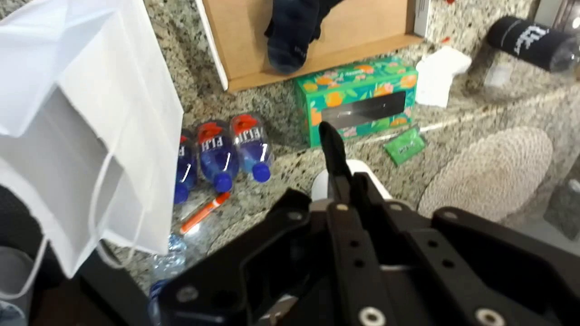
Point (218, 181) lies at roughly 0.555 metres from the camera.
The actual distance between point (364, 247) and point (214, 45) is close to 0.530 metres.
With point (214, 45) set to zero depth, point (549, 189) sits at 0.411 metres.
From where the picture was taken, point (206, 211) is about 0.649 metres away.
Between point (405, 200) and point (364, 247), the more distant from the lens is point (405, 200).
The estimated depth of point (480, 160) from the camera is 0.798 metres.
